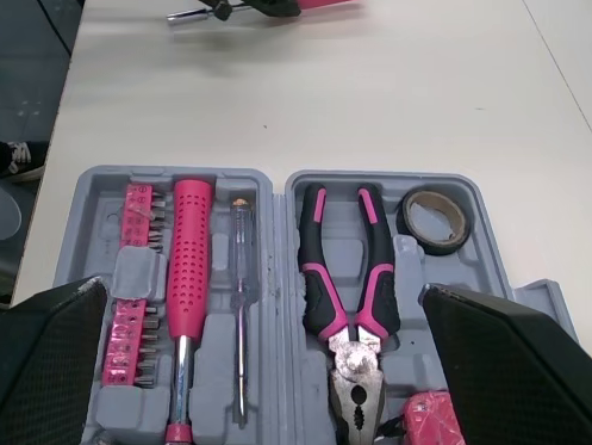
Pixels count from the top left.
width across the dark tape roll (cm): 4.2
